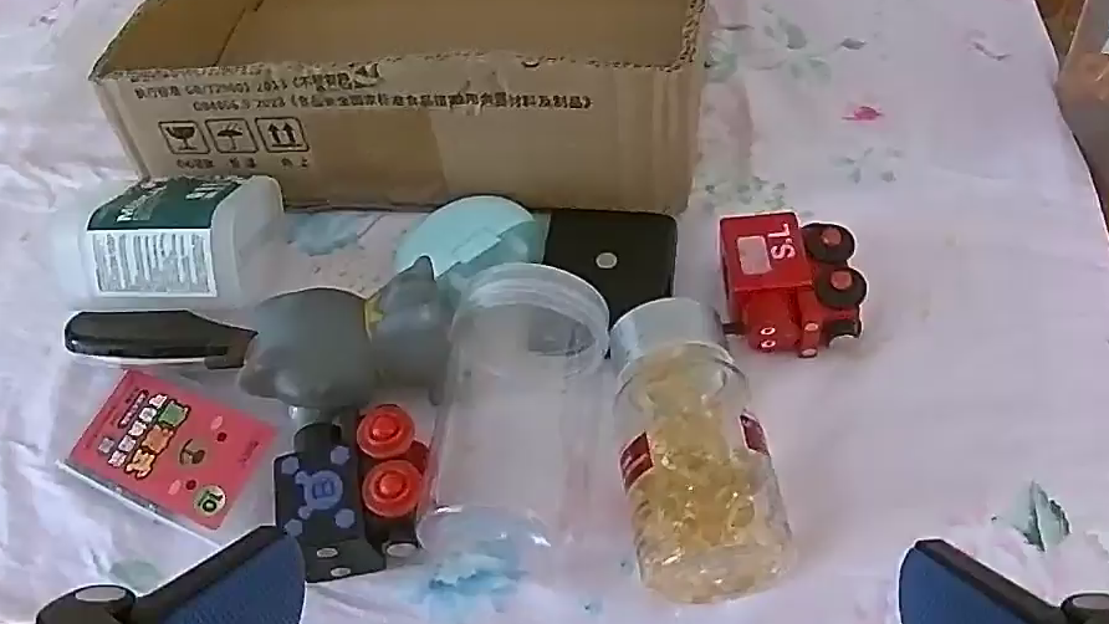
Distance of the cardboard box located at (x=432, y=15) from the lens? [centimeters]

Its depth is about 45.1 cm.

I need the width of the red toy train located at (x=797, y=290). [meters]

It measures about 0.050 m.

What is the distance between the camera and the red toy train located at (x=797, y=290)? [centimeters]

Estimated at 32.2 cm.

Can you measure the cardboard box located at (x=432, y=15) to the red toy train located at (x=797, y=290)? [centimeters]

Just about 25.0 cm.

